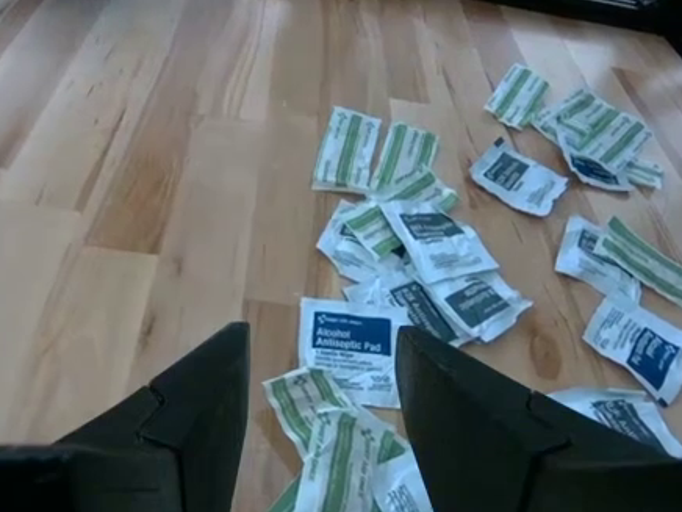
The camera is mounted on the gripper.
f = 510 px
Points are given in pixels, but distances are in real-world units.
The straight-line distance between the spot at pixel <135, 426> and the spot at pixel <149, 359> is 0.163 m.
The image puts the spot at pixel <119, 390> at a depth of 0.199 m.
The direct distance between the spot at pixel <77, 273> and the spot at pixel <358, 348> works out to 0.138 m.
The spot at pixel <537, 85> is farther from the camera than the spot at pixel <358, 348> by 0.200 m.
